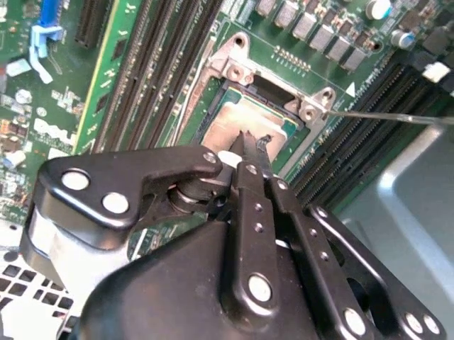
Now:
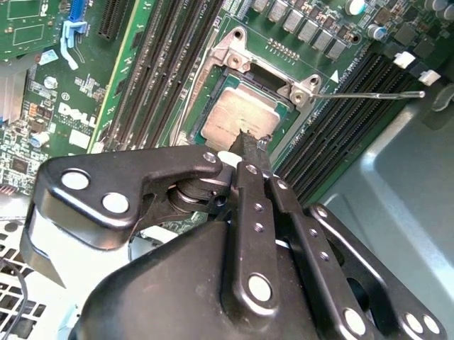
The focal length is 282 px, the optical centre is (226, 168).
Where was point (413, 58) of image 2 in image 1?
[447, 70]
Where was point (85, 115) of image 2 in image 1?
[65, 132]
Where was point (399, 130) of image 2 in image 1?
[422, 150]
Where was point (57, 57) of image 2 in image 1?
[29, 68]
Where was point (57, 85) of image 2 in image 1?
[31, 99]
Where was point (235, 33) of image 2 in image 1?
[236, 40]
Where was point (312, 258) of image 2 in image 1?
on the gripper
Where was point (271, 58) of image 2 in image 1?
[278, 69]
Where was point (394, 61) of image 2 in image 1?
[423, 74]
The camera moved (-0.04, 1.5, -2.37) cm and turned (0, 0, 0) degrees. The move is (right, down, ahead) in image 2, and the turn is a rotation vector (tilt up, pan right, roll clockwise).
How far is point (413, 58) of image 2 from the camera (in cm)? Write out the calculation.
Match in image 1: (447, 70)
Lens distortion: small
Without the rotation = (447, 70) rotated by (0, 0, 0) degrees = (447, 70)
Shift in x = 447 - 413 = 34 px
Pixels from centre = 447 - 226 = 221 px
Depth = (focal length * move right - pixels from centre * move ahead) / shift = (282 * (-0.04) - 221 * (-2.37)) / 34 = (-11.28 - (-523.77)) / 34 = 512.49 / 34 = 15.1 cm
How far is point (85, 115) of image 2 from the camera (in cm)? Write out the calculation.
Match in image 1: (65, 132)
Lens distortion: small
Without the rotation = (65, 132) rotated by (0, 0, 0) degrees = (65, 132)
Shift in x = 65 - 85 = -20 px
Pixels from centre = 65 - 226 = -161 px
Depth = (focal length * move right - pixels from centre * move ahead) / shift = (282 * (-0.04) - (-161) * (-2.37)) / (-20) = (-11.28 - 381.57) / (-20) = -392.85 / (-20) = 19.6 cm
